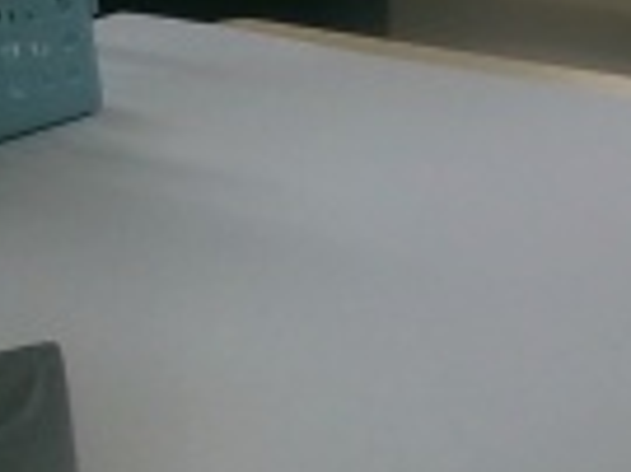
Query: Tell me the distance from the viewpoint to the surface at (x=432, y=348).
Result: 286 millimeters.
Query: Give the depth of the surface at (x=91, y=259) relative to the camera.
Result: 364 millimeters.
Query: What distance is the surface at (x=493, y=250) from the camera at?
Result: 341 millimeters.
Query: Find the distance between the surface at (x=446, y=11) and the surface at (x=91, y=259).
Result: 1519 millimeters.
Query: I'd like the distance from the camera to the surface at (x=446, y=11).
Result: 1796 millimeters.
